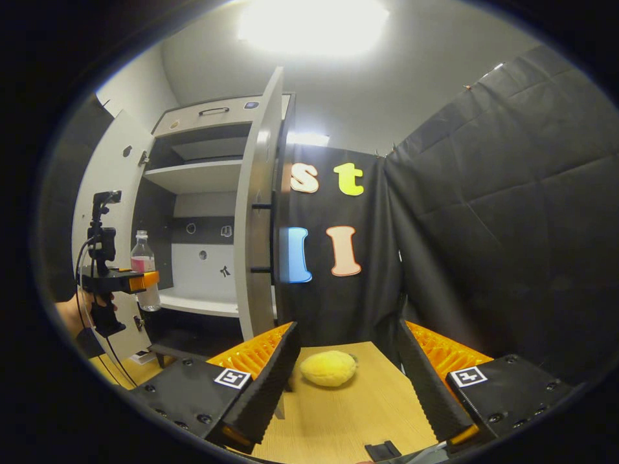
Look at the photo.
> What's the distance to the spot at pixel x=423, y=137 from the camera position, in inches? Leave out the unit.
36.0
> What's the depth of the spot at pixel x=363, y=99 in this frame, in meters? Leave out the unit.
1.718
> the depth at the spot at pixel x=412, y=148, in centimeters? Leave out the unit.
101.9
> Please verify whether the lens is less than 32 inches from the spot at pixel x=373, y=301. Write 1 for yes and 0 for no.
0
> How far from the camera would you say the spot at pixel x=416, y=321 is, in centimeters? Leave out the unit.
87.2
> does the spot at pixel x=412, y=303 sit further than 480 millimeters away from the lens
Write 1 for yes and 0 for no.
1
